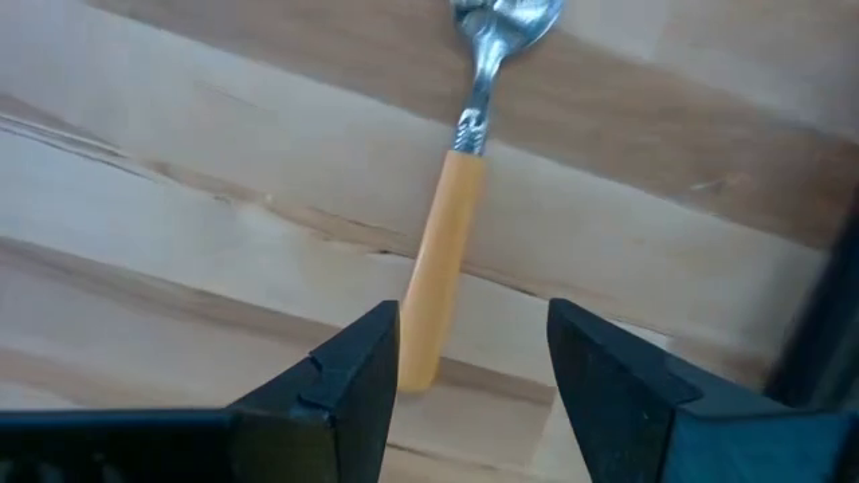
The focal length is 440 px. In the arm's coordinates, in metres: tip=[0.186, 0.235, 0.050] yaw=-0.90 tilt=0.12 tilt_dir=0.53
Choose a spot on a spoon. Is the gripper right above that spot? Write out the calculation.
Spoon: at (440, 255)
Going straight down, the gripper lands at: (462, 250)
Gap right in the picture ≈ -0.008 m
Gap up in the picture ≈ -0.002 m
Picture right, in the arm's axes = (cos(yaw), sin(yaw)) = (cos(-0.90), sin(-0.90)) = (0.622, -0.783)
Picture up, in the arm's axes = (-sin(yaw), cos(yaw)) = (0.783, 0.622)
Move = gap right × picture right + gap up × picture up = -0.008 × (0.622, -0.783) + (-0.002) × (0.783, 0.622) = (-0.007, 0.005) m
New position = tip + move = (0.186, 0.235) + (-0.007, 0.005) = (0.179, 0.240) m
Distance to move = √((-0.007)² + 0.005²) = 0.009 m
Lined up (within 0.02 m)? 0.009 < 0.02, so yes
